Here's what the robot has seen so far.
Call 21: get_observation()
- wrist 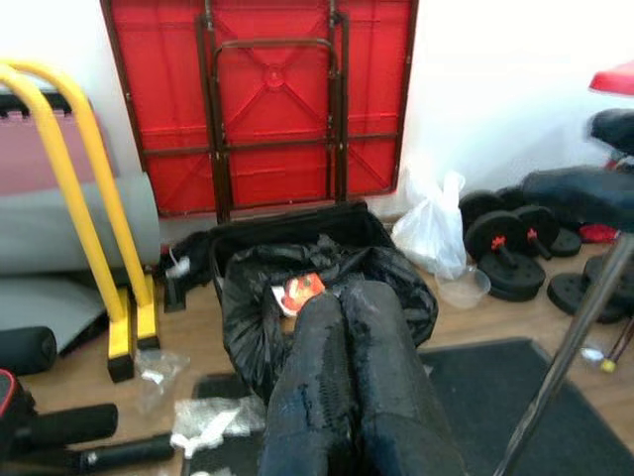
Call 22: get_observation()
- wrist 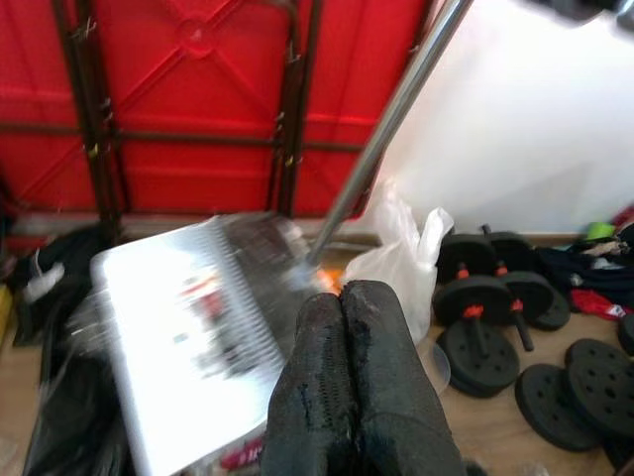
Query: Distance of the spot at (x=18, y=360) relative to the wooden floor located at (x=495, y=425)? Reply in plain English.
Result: Roughly 1.12 m in a straight line.
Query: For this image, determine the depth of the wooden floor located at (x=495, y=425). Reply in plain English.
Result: Maybe 0.99 m.
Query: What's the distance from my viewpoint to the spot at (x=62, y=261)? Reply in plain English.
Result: I'd say 0.97 m.
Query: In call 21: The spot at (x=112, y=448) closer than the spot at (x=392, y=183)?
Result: Yes.
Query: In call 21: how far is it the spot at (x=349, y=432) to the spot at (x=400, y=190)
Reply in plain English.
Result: Around 1.55 m, point to point.
